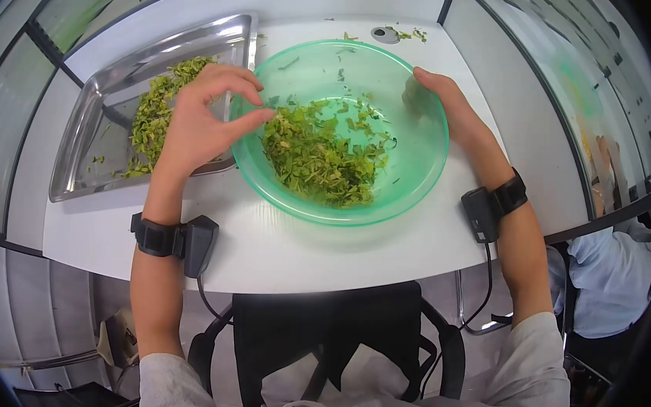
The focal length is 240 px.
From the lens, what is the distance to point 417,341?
42.7 centimetres

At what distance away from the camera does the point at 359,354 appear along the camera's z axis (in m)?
0.382

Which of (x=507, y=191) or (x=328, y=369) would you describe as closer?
(x=507, y=191)

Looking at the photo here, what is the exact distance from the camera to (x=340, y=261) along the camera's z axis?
262 millimetres

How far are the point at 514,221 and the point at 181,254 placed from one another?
39.3 cm

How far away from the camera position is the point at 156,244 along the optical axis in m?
0.195

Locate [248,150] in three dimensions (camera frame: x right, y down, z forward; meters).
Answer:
(-0.076, -0.052, 0.221)

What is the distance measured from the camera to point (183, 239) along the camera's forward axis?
0.721 feet

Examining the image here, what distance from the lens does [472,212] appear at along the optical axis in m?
0.255

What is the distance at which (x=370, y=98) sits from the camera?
308 mm

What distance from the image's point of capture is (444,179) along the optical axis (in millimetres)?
283

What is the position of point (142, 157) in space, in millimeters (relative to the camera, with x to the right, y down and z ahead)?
(-295, -70, 294)

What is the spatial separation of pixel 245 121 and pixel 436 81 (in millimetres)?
211

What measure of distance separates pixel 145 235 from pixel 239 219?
11.3cm

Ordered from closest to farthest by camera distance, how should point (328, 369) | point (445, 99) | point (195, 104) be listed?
point (195, 104), point (445, 99), point (328, 369)

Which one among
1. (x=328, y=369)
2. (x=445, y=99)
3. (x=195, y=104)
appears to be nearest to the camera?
(x=195, y=104)

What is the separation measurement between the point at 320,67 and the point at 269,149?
17.2 centimetres

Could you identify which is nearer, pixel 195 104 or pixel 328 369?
pixel 195 104

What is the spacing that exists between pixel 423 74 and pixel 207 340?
0.545 meters

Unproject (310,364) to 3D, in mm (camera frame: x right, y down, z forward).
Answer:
(-23, 318, 387)

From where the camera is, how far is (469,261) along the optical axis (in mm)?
262

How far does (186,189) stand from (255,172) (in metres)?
0.144

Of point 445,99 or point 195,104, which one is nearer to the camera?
point 195,104
